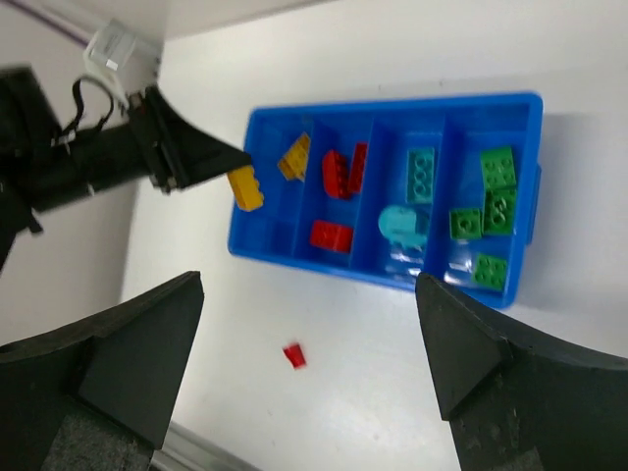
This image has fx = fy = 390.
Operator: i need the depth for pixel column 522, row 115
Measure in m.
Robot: Around 0.372 m.
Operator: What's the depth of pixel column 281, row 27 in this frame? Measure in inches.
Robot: It's 24.3 in away.
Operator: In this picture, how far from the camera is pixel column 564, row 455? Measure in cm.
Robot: Roughly 6.2 cm.
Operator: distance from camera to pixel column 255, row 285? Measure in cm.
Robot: I'd say 58.5 cm.
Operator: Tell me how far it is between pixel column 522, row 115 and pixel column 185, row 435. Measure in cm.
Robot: My estimate is 66.5 cm.
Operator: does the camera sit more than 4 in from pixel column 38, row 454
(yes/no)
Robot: no
